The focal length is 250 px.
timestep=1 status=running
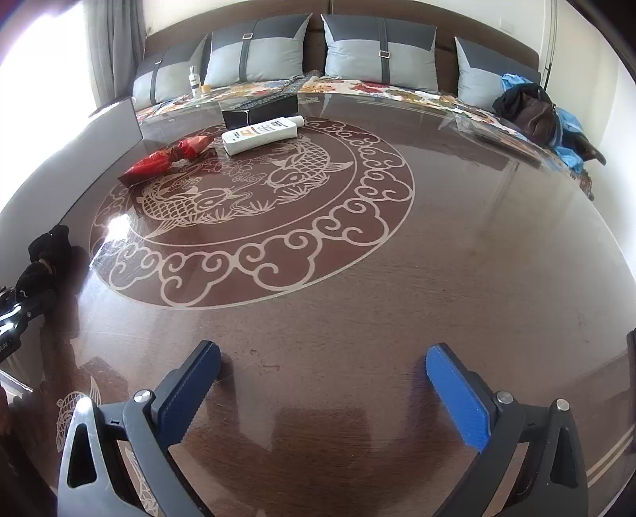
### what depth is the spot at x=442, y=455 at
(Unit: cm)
8.1

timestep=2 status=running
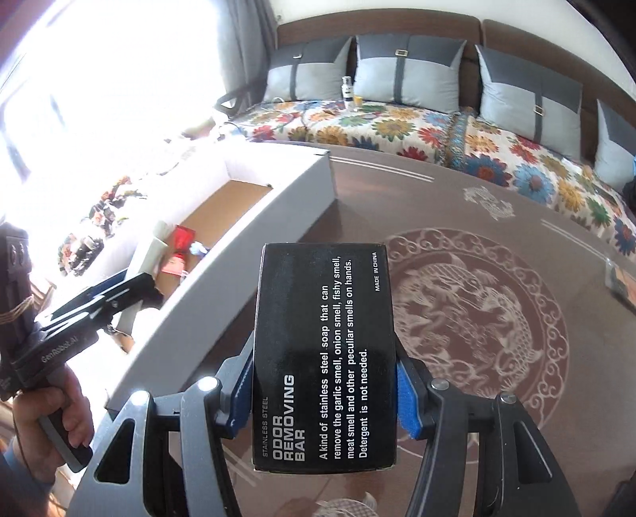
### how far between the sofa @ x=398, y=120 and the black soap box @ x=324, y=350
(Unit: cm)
100.5

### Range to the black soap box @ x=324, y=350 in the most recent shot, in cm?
9.6

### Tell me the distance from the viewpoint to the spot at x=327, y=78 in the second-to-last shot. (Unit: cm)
87.9

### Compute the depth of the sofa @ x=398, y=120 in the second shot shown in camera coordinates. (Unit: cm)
80.7

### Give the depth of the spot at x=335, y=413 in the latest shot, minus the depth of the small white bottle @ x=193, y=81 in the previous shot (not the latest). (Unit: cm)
-66.3

